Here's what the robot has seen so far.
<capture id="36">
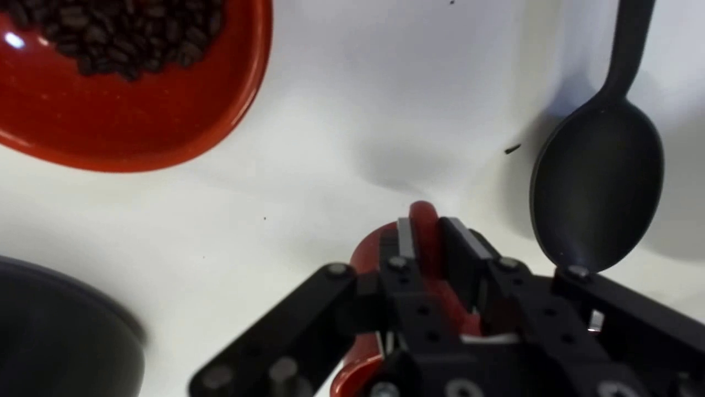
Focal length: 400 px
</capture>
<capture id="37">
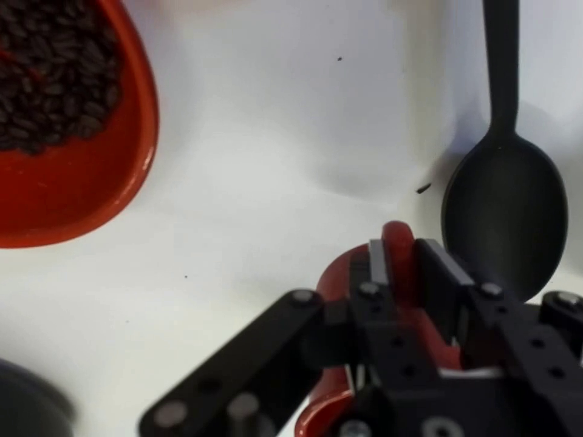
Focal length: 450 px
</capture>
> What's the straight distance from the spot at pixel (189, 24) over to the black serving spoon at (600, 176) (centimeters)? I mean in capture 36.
Approx. 22.9 cm
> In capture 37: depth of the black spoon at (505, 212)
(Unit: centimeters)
Approx. 24.7 cm
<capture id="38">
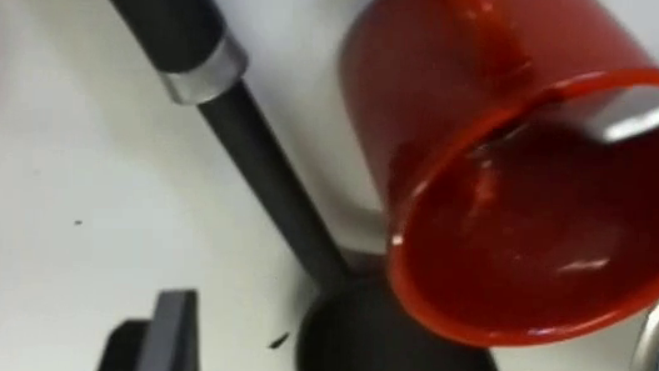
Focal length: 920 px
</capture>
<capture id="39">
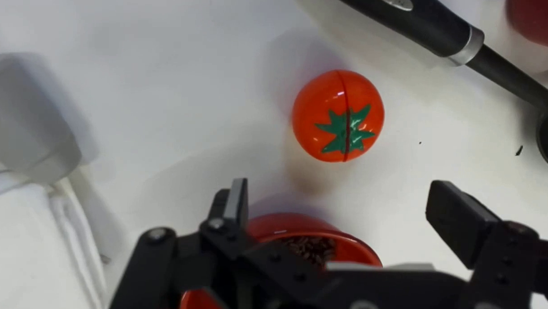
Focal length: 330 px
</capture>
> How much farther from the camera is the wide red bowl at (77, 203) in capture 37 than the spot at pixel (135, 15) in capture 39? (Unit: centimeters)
3.2 cm
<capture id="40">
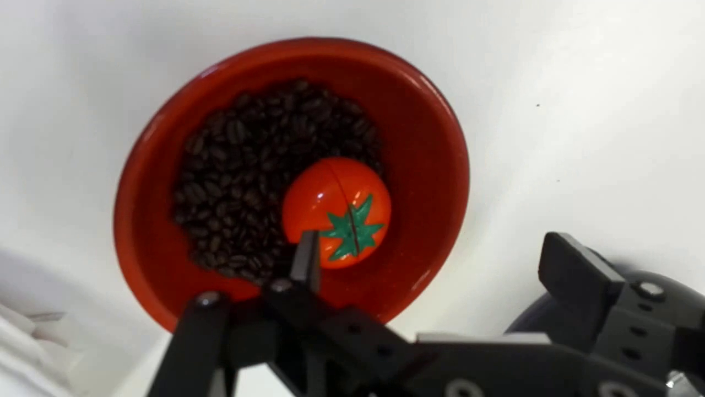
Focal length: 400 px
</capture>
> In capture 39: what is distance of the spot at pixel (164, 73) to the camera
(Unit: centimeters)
Approx. 20.7 cm
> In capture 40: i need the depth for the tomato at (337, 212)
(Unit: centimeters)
Approx. 20.3 cm
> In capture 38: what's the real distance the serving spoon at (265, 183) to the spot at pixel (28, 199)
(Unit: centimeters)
Approx. 8.1 cm
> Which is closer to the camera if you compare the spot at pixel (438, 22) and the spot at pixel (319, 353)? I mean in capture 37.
The spot at pixel (319, 353)
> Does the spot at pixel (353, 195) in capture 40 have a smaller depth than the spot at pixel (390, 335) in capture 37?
No
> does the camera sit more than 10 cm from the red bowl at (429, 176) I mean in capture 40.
Yes
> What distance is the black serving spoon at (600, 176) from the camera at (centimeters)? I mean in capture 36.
Approx. 22.7 cm
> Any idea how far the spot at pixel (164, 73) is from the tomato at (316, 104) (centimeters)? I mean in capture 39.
Approx. 9.7 cm
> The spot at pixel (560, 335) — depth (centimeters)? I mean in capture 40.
Approx. 37.2 cm
